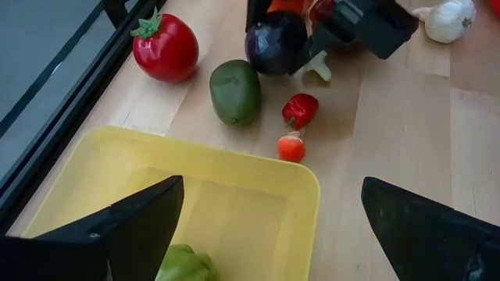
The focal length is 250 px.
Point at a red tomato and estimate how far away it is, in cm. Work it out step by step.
Location: (163, 47)
Edges: (147, 73), (184, 22)
Size in pixels = √((184 − 147)² + (73 − 22)²) = 63 px
Actual size ≈ 6.6 cm
Distance = focal length × actual size / size in pixels = 250 × 6.6 / 63 = 26.2 cm
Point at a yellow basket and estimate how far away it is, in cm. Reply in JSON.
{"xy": [233, 159], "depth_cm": 20.6}
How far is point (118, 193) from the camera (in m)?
0.24
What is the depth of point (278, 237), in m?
0.22
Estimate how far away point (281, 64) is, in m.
0.25
